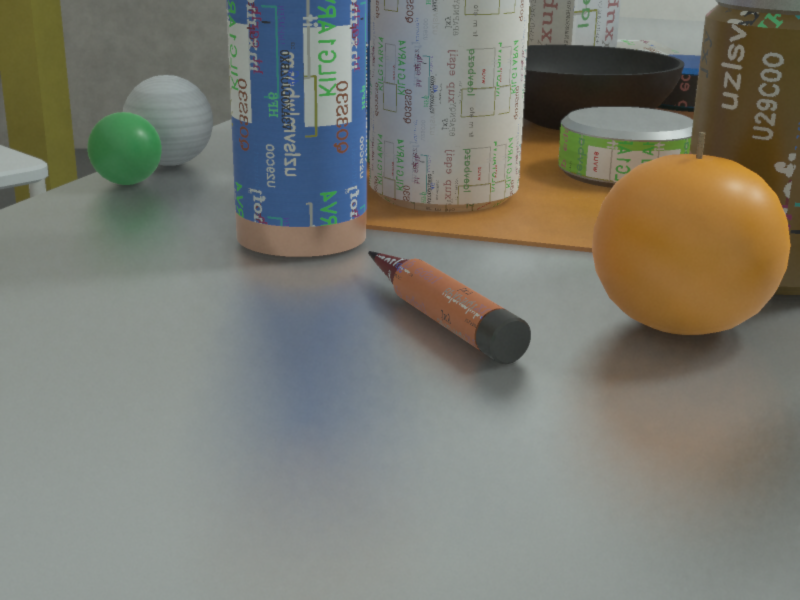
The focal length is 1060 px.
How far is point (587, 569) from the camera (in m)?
0.283
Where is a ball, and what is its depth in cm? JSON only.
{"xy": [124, 148], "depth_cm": 61.1}
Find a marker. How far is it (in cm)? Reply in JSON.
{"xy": [457, 307], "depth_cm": 41.8}
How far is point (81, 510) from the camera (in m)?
0.306
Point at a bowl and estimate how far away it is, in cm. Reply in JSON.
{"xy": [593, 89], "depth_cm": 73.4}
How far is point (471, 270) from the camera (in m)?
0.504
